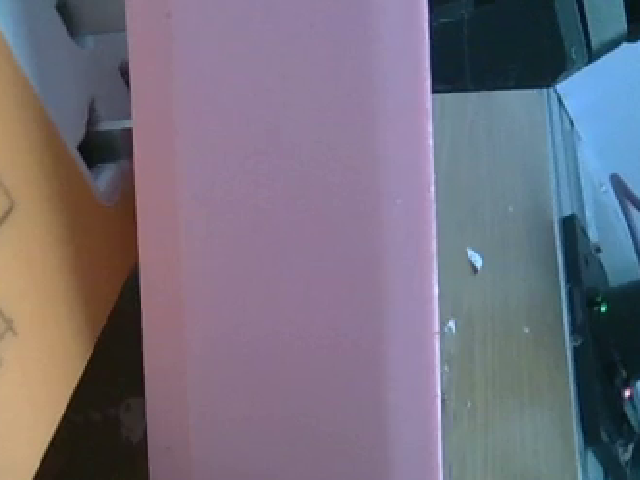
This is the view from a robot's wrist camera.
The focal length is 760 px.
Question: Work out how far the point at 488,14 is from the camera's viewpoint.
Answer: 5.5 in

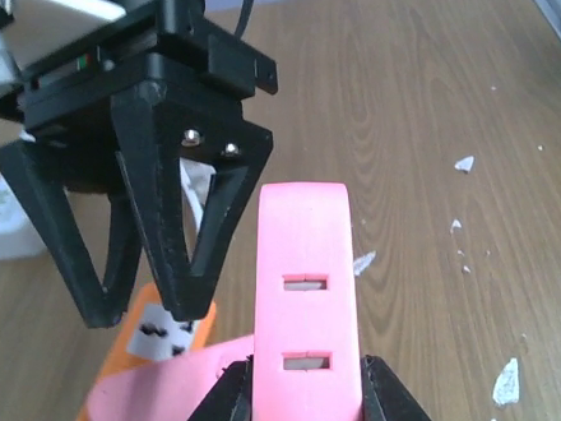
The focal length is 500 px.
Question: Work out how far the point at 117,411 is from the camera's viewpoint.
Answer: 9.4 in

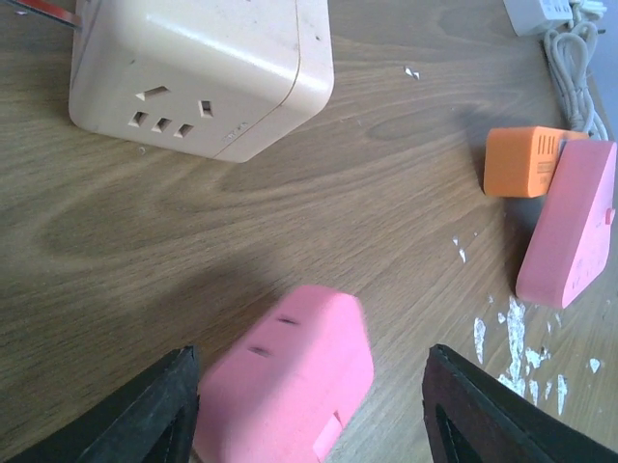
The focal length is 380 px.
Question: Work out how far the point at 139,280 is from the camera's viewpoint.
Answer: 4.5 in

